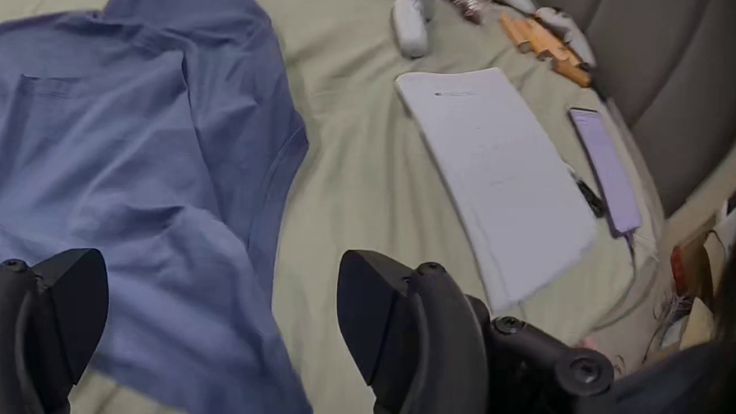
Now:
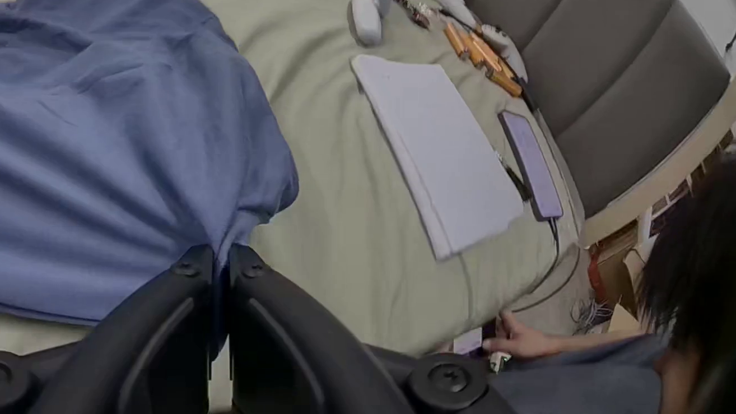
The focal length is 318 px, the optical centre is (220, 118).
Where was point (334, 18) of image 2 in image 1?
[374, 31]
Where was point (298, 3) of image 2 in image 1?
[334, 22]
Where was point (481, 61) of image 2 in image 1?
[543, 51]
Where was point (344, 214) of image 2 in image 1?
hidden
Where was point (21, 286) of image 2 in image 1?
hidden
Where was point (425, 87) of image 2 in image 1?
[482, 98]
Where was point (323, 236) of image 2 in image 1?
hidden
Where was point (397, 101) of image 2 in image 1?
[450, 122]
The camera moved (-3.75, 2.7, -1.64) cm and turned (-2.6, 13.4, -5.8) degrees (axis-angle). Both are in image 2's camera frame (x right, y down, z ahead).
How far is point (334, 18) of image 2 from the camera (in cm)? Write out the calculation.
In image 1: (374, 31)
Lens distortion: too large to triangulate
Estimated depth ≈ 37.1 cm
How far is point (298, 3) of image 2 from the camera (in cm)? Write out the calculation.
In image 1: (334, 22)
Lens distortion: too large to triangulate
Estimated depth ≈ 37.4 cm
